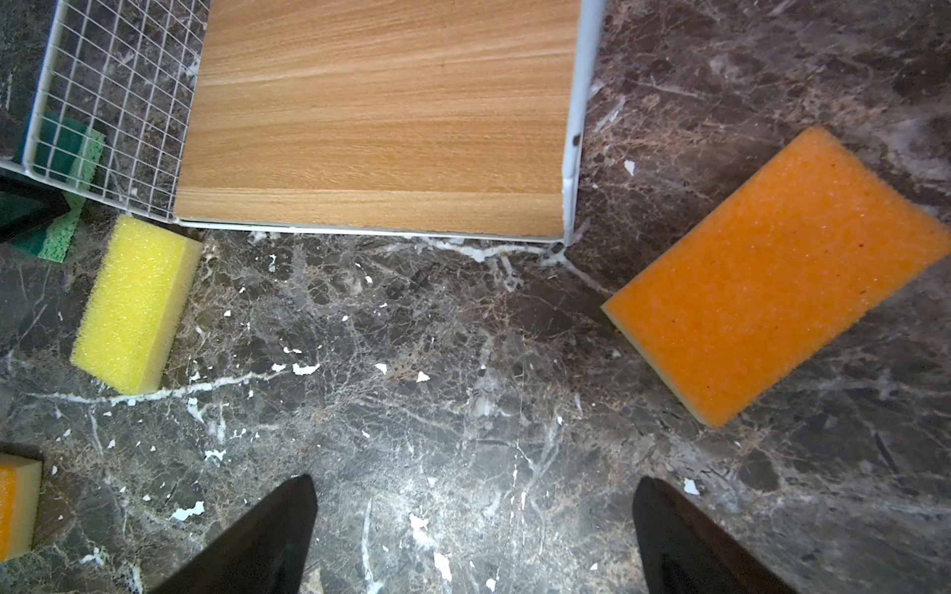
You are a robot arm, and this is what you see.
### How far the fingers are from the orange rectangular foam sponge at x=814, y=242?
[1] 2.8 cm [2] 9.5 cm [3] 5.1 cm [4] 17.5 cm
4

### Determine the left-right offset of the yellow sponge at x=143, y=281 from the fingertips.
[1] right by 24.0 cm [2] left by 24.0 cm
2

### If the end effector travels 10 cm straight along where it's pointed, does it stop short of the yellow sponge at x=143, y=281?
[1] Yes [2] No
1

